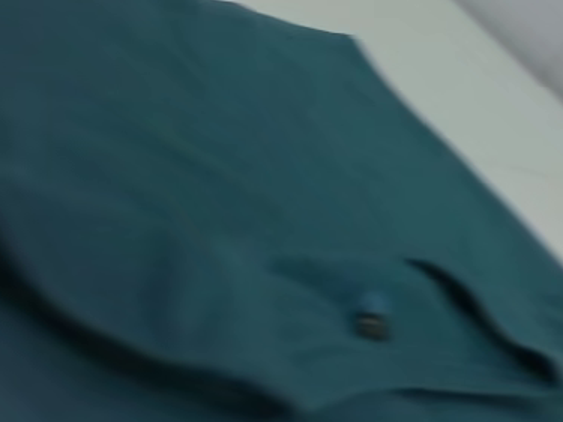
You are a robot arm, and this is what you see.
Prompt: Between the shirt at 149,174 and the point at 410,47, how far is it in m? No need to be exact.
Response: 0.46

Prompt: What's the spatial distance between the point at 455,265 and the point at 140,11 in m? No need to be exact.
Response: 0.23

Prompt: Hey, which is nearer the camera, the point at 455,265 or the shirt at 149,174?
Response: shirt at 149,174

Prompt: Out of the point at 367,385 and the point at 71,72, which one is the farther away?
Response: point at 71,72

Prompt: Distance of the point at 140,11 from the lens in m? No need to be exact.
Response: 0.53

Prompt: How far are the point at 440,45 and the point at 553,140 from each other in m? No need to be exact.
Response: 0.14

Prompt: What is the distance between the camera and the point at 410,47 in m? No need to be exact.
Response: 0.81

